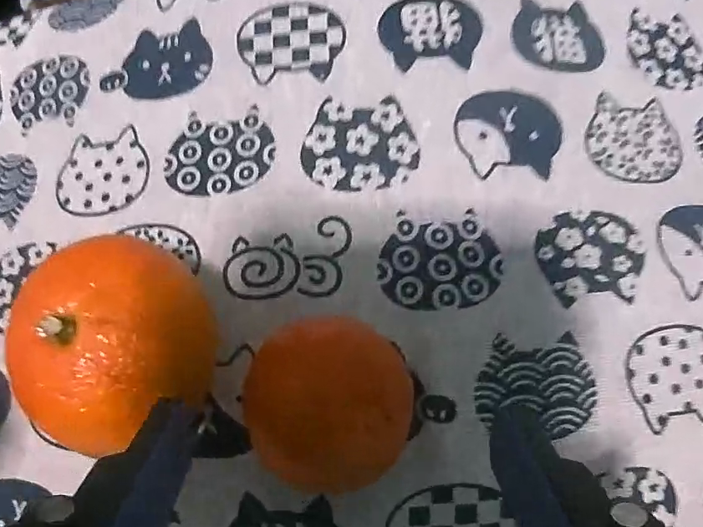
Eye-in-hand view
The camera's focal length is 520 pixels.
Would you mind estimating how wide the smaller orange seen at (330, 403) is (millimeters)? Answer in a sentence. Measured across, the smaller orange seen at (330, 403) comes to 43 millimeters.
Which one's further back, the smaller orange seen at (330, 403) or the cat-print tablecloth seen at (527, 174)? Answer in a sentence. Seen from the camera, of the smaller orange seen at (330, 403) and the cat-print tablecloth seen at (527, 174) the further one is the cat-print tablecloth.
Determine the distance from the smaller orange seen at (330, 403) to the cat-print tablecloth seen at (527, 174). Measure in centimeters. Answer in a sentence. The straight-line distance between the smaller orange seen at (330, 403) and the cat-print tablecloth seen at (527, 174) is 10.6 centimeters.
